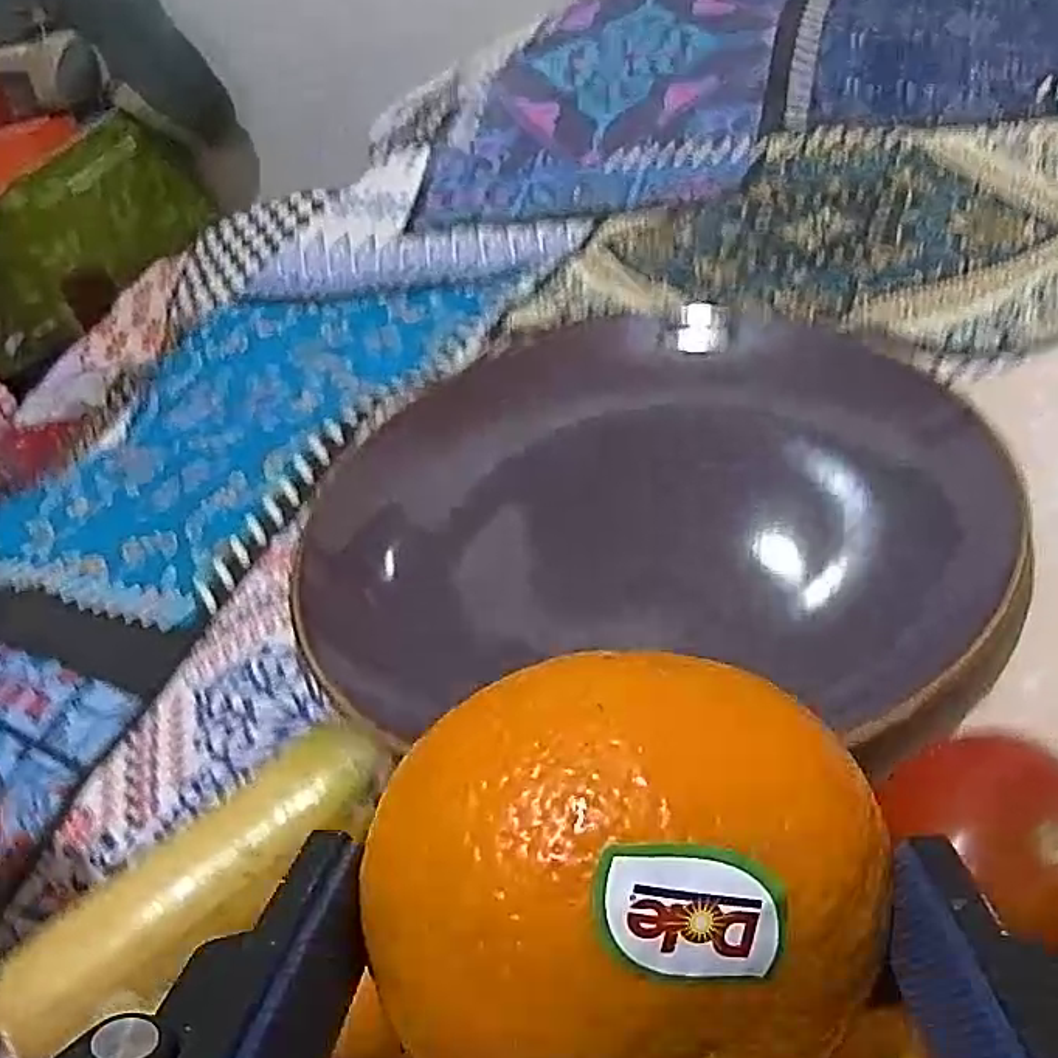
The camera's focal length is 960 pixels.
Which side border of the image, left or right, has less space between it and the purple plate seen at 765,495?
Right
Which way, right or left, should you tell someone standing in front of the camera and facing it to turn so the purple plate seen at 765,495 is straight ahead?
Left
